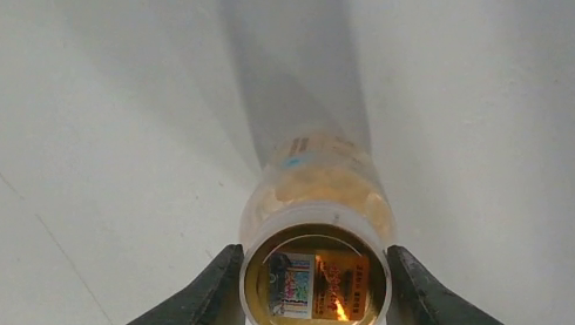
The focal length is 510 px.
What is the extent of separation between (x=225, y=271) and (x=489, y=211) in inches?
5.85

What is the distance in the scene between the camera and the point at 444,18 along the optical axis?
207 millimetres

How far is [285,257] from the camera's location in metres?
0.127

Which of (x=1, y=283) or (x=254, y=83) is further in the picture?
(x=1, y=283)

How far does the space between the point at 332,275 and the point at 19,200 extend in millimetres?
187

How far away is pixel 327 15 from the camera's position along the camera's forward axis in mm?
212

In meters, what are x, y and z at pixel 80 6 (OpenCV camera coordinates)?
(-0.087, -0.066, 0.224)

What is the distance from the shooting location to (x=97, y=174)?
24.2 cm

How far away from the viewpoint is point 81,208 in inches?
9.74

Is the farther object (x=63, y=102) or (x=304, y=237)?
(x=63, y=102)

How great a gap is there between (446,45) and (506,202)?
0.075 m

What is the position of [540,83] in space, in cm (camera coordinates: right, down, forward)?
(10.6, -3.3, 20.8)

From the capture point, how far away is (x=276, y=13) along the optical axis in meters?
0.215

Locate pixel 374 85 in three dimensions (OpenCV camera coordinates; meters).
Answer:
(0.038, -0.033, 0.216)

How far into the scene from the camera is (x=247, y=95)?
0.736ft

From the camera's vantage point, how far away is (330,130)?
22.4cm

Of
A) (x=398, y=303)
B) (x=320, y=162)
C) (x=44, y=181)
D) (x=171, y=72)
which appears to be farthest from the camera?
(x=44, y=181)

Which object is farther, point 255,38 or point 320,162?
point 255,38

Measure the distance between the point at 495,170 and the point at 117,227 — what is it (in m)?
0.179

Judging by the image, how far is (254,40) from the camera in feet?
0.717

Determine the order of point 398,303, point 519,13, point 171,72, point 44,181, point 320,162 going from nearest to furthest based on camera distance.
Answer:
point 398,303, point 320,162, point 519,13, point 171,72, point 44,181

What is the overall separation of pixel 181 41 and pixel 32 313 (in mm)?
163

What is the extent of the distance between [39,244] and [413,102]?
193 mm
